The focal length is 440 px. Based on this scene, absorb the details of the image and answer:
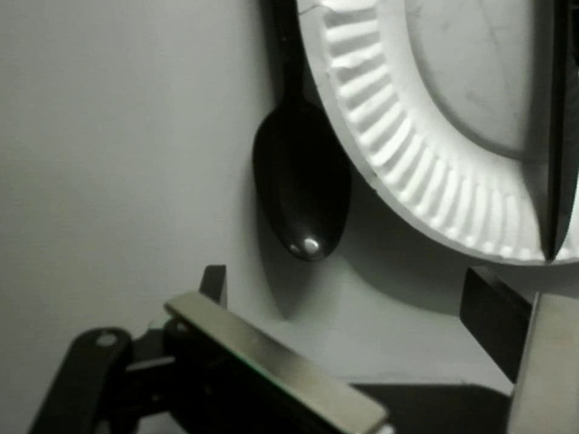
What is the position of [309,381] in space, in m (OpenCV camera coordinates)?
(0.004, 0.032, 0.085)

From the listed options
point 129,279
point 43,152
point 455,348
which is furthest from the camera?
point 455,348

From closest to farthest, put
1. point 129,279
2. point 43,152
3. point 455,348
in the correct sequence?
point 43,152 → point 129,279 → point 455,348

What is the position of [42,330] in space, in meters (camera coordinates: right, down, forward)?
(-0.099, 0.045, 0.171)

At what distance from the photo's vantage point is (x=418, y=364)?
220 millimetres

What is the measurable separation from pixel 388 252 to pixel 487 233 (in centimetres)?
3.9

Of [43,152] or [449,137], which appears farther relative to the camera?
[449,137]

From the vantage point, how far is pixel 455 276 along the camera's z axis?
20.8cm

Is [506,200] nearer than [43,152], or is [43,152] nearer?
[43,152]

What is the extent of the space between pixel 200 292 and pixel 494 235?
12.1 cm

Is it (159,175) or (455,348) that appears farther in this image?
(455,348)

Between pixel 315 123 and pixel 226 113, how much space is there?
3.3 centimetres

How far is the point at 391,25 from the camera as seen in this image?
0.16 metres

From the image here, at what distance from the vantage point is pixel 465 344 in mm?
223

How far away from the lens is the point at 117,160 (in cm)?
15.8

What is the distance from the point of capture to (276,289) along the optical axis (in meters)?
0.19

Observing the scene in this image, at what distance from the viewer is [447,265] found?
0.20 metres

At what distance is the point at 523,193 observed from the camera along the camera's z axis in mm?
193

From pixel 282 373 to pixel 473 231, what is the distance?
0.12 m

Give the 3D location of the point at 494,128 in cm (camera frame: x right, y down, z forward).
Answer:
(8.2, -3.6, 18.4)

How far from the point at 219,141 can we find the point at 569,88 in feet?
0.44

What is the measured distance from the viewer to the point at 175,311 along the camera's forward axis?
11.4cm

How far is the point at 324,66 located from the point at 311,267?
0.276 ft
